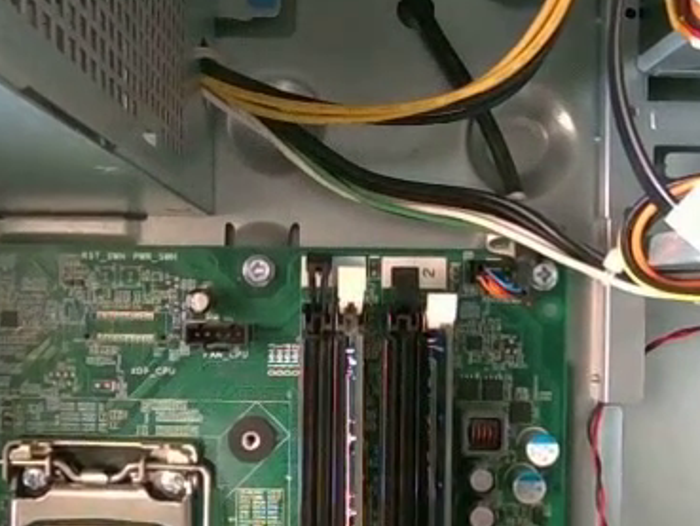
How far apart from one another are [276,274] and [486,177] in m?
0.06

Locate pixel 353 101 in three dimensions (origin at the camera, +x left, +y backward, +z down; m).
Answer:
(-0.001, -0.204, -0.043)

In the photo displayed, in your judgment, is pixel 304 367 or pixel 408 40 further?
pixel 408 40

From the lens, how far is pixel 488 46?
0.20 meters

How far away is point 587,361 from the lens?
0.658ft

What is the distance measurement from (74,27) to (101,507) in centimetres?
13.0

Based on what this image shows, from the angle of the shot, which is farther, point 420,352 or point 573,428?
point 573,428

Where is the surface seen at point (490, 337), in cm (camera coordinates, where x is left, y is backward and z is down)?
(-3.5, -19.2, 1.9)

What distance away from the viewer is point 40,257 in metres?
0.19

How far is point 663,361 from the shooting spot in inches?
8.10

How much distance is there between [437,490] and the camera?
0.17 meters

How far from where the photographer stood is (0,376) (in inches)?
7.41

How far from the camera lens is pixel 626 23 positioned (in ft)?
0.64

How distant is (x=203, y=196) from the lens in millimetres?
187

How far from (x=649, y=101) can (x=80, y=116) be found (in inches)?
6.07

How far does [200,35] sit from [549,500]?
141mm

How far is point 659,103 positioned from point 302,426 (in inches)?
4.85

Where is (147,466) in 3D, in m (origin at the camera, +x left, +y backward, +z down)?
(0.051, -0.186, 0.051)

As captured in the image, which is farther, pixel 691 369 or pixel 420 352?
pixel 691 369

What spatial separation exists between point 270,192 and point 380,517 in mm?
88

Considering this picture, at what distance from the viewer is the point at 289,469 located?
188 millimetres
